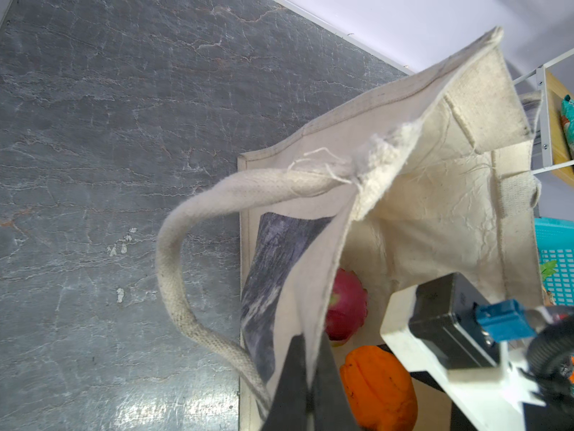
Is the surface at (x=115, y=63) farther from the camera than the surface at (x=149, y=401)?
yes
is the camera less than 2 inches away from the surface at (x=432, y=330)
no
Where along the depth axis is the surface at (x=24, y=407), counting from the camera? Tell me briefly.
9.8 inches, roughly.
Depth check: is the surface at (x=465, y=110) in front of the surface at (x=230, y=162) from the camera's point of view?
yes
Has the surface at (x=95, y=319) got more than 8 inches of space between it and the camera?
yes
